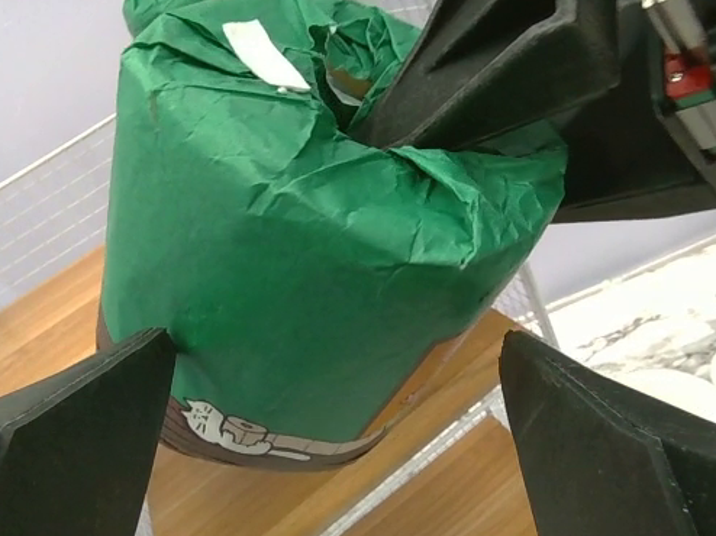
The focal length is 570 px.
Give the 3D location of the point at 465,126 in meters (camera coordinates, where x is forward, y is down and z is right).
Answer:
(0.128, -0.032, 0.024)

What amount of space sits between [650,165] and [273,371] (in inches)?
4.39

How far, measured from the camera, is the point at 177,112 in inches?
4.43

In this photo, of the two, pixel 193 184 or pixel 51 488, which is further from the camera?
pixel 193 184

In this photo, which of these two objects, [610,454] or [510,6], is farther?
[510,6]

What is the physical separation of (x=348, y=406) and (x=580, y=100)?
8.8 cm

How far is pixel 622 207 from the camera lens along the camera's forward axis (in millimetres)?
160

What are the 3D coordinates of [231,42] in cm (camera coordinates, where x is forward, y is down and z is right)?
(12.6, -5.0, -2.8)

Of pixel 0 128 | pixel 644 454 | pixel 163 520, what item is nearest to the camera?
pixel 644 454

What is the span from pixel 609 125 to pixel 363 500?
0.880 feet

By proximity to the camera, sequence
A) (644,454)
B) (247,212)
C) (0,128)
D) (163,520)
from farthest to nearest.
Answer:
(0,128)
(163,520)
(247,212)
(644,454)

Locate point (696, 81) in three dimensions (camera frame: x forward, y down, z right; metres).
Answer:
(0.112, -0.037, 0.067)

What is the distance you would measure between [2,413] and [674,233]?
0.772 m

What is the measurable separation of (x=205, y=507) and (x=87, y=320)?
17.3cm

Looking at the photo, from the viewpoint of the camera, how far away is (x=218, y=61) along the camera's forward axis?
122 millimetres

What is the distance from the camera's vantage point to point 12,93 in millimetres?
550

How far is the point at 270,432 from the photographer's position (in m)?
0.149

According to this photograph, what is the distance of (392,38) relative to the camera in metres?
0.150

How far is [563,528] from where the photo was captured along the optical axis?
10.3cm

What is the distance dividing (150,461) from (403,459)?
24.3 centimetres

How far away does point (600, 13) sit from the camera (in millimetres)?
104

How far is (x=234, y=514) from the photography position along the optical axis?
0.376 m

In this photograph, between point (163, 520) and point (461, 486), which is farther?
point (461, 486)
